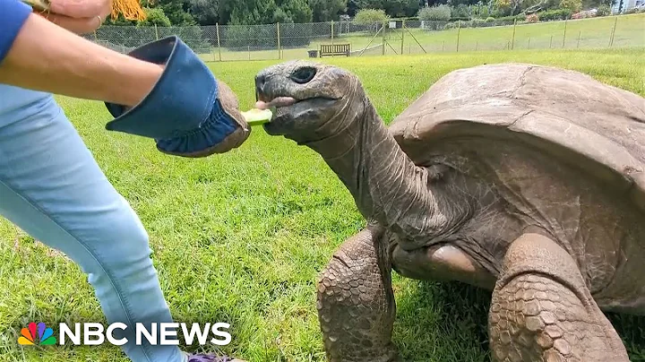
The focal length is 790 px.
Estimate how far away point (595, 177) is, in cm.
143.8
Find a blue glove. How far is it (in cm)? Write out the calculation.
Position in the image: (183, 106)
Edges: (129, 54), (238, 145)
Apparent size = √((238 - 129)² + (145 - 54)²) = 142 px
Real size ≈ 19.0 cm
Distance from the camera = focal length · real size / apparent size = 790 · 19.0 / 142 = 105.7 cm
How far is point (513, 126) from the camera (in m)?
1.430
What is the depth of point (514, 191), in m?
1.494
